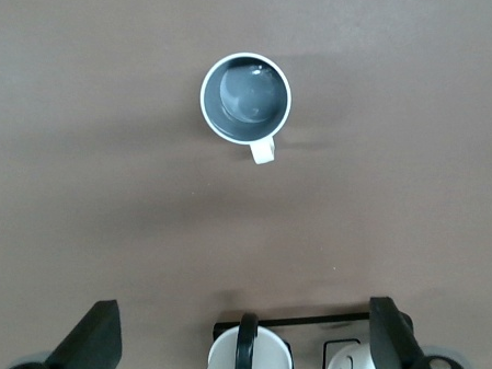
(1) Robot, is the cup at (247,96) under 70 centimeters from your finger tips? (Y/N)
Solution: Y
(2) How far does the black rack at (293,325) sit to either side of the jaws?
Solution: Right by 3.9 centimeters
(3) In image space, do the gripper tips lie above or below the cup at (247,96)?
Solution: Below
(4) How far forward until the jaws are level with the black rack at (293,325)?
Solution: 34.7 centimeters
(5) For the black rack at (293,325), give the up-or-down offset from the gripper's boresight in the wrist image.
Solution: Down by 20.1 centimeters
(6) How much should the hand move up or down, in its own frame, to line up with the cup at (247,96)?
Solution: Up by 8.4 centimeters
